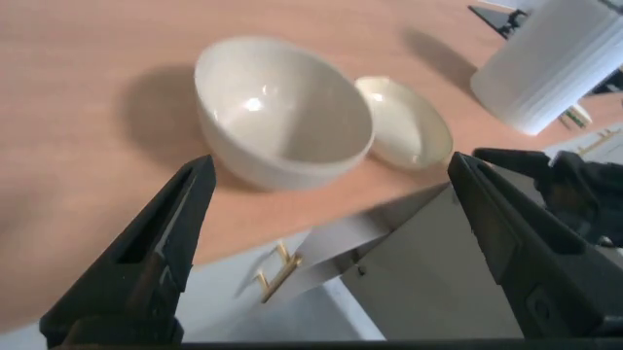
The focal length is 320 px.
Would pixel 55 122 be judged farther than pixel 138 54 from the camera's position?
No

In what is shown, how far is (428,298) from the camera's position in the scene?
759mm

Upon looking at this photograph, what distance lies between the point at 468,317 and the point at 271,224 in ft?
2.161

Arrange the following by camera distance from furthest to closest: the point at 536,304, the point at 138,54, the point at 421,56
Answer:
the point at 421,56, the point at 138,54, the point at 536,304

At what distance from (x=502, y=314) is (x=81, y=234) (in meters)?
0.725

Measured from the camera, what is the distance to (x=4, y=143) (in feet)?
0.636

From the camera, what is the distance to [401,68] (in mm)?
516

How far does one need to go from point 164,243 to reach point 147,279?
1.2 centimetres

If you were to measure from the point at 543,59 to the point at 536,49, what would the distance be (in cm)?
2.0

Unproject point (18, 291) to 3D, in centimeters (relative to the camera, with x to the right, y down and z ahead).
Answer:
(-14.1, 5.5, 15.1)

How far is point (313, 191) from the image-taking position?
0.265 metres

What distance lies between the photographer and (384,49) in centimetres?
54.7

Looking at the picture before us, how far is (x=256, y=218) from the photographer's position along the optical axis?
0.744 ft

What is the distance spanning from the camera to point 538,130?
54.1 cm

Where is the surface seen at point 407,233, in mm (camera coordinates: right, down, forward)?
(228, 132, 744)

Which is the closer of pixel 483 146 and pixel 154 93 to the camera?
pixel 154 93

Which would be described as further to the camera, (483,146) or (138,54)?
(483,146)

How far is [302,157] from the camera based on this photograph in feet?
0.934

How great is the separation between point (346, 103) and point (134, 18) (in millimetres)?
243

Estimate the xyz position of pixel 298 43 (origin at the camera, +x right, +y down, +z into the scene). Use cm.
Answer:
(-1.7, -18.5, 43.5)

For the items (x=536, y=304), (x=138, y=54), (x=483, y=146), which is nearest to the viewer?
(x=536, y=304)

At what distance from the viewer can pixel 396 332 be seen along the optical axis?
882 mm

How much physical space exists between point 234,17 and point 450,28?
657 mm
